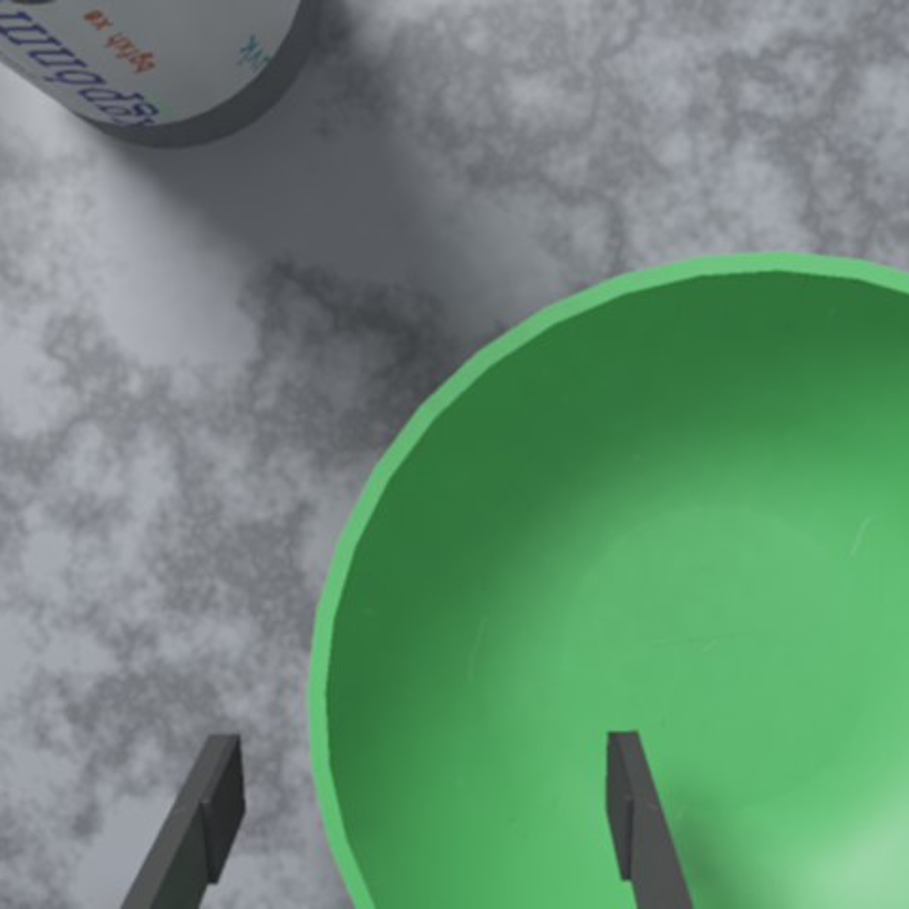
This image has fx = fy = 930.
* **the bowl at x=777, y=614 lateral offset from jaws:** Right 7 cm.
* **required lateral move for the spot at x=860, y=586:** Right.
* **the spot at x=777, y=733 left/right of gripper:** Right.
* **end effector approach distance the spot at x=860, y=586:** 3 cm.
